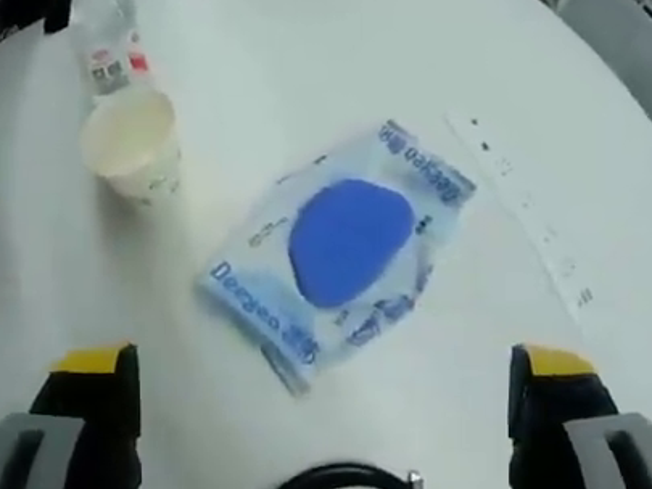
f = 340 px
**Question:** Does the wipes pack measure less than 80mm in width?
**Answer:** No

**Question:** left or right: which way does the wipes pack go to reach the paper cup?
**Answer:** Left

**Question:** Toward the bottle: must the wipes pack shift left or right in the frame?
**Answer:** Left

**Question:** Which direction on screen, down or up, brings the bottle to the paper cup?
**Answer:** Down

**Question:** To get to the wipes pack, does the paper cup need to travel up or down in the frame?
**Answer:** Down

